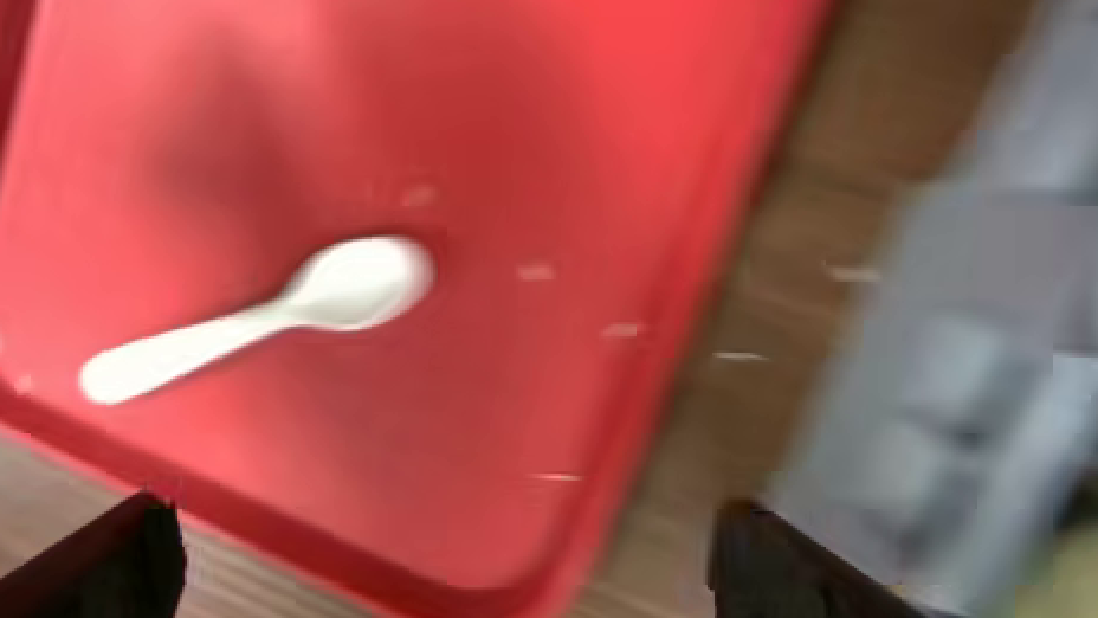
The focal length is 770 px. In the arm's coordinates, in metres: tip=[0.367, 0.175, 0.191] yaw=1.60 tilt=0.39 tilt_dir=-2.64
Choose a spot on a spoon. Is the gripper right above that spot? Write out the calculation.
Spoon: at (261, 320)
Spot straight below the gripper: (536, 303)
Offset right in the image ≈ -0.106 m
Offset up in the image ≈ -0.011 m
Image right, in the arm's axes = (cos(yaw), sin(yaw)) = (cos(1.60), sin(1.60)) = (-0.029, 1.000)
Image up, in the arm's axes = (-sin(yaw), cos(yaw)) = (-1.000, -0.029)
Move = offset right × image right + offset up × image up = -0.106 × (-0.029, 1.000) + (-0.011) × (-1.000, -0.029) = (0.014, -0.106) m
New position = tip + move = (0.367, 0.175) + (0.014, -0.106) = (0.381, 0.069) m
Distance to move = √(0.014² + (-0.106)²) = 0.107 m
Lined up (within 0.02 m)? 0.107 ≥ 0.02, so no
